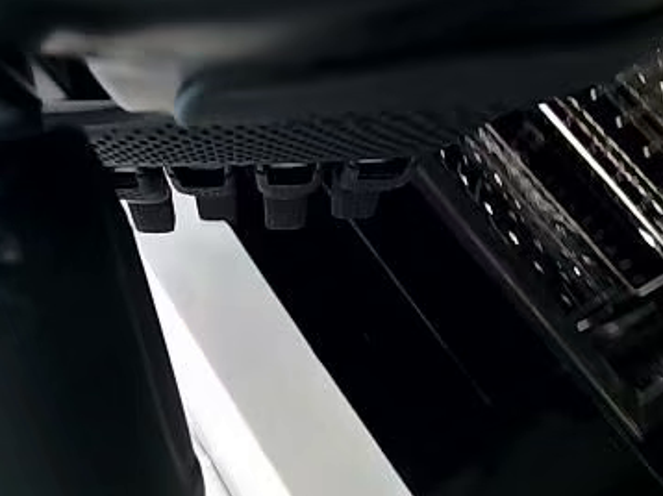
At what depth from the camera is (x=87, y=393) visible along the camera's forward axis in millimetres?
52

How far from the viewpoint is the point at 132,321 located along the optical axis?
59 mm

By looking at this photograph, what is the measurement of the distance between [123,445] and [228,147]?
0.05 meters

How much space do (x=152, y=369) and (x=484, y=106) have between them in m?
0.05

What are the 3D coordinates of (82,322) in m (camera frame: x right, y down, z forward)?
(-0.024, 0.007, 0.051)

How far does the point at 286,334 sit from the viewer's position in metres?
0.21

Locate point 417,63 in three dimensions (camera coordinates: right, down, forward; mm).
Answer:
(8, -17, 58)

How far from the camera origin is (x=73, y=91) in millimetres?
61

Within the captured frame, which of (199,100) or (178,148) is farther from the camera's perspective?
(178,148)

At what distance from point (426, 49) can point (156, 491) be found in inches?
2.13

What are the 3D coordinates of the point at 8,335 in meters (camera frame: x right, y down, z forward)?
(-0.028, 0.008, 0.046)

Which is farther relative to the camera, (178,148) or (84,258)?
(178,148)

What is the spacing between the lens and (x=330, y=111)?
0.07 meters

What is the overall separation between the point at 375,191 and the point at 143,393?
78mm

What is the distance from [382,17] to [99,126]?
41 mm

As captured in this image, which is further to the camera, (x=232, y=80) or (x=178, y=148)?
(x=178, y=148)

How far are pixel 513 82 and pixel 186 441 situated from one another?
56mm

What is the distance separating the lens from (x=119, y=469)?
0.181ft

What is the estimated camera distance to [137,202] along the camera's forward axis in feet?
0.40

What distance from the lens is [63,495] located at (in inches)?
1.99

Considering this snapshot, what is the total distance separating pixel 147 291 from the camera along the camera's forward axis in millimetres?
66
